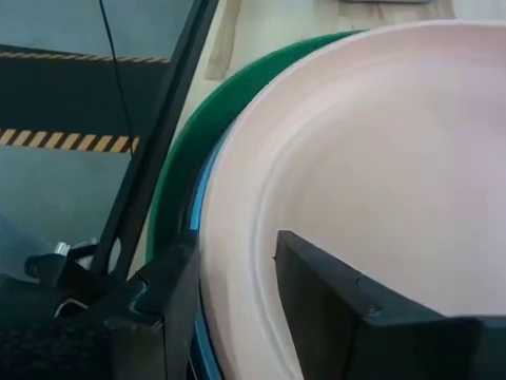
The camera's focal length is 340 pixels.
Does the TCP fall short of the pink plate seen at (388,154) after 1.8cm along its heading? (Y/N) Y
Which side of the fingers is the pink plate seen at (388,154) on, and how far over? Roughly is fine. right 0.06m
